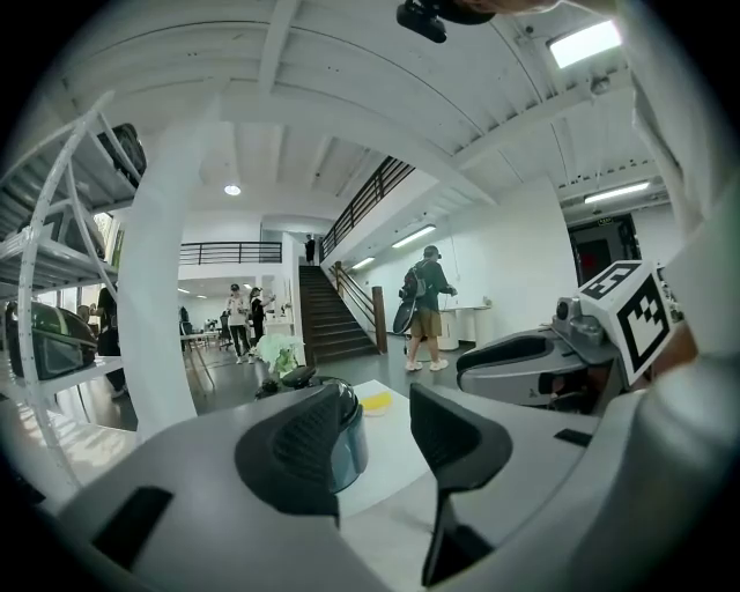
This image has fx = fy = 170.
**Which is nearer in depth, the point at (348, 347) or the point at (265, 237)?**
point at (348, 347)

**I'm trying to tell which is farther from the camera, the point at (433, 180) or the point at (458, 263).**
point at (458, 263)

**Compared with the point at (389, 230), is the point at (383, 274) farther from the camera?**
Yes.

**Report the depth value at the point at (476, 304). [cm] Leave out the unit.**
290

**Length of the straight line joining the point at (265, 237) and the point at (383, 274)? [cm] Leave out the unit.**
541

